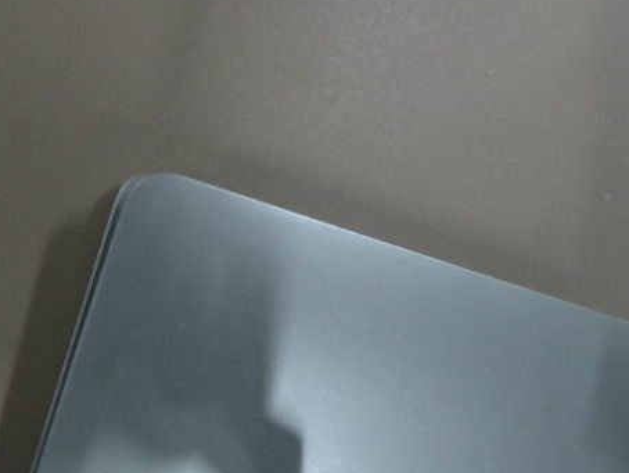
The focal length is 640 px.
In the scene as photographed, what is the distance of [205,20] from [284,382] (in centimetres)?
10.7

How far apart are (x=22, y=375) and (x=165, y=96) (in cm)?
8.4

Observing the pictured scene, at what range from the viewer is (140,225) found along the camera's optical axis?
0.170 metres

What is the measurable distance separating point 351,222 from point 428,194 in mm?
30

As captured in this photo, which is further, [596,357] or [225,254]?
[596,357]

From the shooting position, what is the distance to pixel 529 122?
0.233 metres

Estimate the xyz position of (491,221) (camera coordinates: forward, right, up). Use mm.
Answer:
(226, 61, 5)

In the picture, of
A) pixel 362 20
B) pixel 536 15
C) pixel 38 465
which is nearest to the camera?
pixel 38 465

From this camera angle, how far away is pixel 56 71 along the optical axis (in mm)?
168

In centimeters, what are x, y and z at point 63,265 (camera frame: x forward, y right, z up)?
(16.9, -6.7, -0.8)

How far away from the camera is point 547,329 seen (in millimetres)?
226

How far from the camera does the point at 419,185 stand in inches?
8.44

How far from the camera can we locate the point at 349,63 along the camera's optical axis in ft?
0.667

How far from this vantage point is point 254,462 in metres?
0.184

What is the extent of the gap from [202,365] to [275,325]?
0.076 ft

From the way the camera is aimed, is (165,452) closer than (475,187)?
Yes

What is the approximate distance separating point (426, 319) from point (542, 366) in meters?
0.051

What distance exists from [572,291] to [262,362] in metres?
0.125

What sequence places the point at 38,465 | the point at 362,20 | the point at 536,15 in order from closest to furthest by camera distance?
the point at 38,465, the point at 362,20, the point at 536,15

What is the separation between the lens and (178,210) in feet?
0.572

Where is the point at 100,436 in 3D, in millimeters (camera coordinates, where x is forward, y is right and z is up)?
(167, -55, -52)

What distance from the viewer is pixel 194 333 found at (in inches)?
6.96

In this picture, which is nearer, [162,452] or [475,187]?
[162,452]
